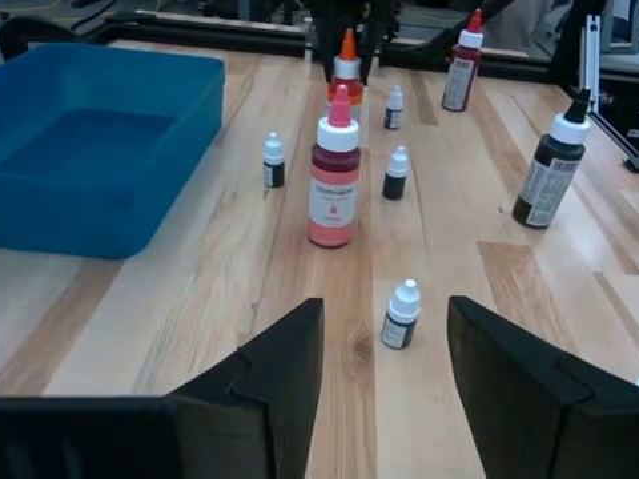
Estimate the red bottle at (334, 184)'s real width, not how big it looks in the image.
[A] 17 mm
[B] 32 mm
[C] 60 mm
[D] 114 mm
[B]

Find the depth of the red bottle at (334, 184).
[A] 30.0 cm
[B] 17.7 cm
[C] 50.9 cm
[A]

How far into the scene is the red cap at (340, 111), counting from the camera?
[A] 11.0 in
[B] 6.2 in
[A]

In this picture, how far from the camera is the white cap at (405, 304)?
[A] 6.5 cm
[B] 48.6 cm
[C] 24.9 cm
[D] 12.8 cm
[C]

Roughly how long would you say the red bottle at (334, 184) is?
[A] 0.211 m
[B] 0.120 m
[B]

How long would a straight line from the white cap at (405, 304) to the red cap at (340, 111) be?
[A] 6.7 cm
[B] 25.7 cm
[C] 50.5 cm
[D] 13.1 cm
[D]

